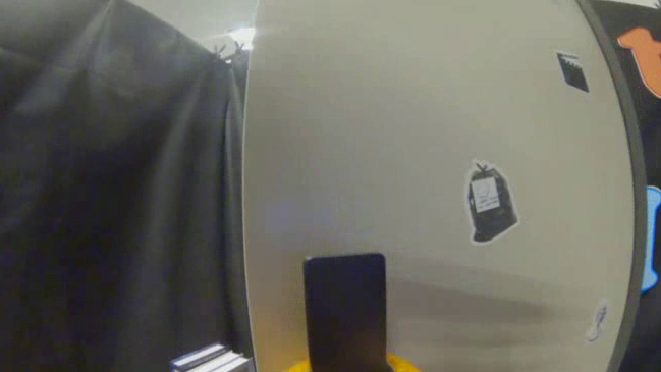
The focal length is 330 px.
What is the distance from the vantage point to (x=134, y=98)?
2.527 ft

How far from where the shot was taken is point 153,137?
842 mm

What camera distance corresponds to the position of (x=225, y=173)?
3.545 feet

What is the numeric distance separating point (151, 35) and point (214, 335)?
1.071 metres

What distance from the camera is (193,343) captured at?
807 mm

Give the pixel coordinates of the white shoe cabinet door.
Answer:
(428, 147)

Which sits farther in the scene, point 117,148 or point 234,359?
point 117,148

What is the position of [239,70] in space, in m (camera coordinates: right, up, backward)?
(-0.348, 0.509, -1.177)

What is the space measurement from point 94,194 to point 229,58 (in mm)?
836

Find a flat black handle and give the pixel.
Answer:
(344, 342)

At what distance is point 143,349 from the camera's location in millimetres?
653

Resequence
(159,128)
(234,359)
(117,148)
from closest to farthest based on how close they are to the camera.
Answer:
(234,359)
(117,148)
(159,128)

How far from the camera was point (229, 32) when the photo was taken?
1.303m

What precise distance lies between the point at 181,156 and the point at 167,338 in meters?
0.600

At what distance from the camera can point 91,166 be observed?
630 mm

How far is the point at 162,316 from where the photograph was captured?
2.457 ft

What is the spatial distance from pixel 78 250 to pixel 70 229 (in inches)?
2.17

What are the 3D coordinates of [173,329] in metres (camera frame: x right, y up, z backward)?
(-0.444, -0.436, -0.767)
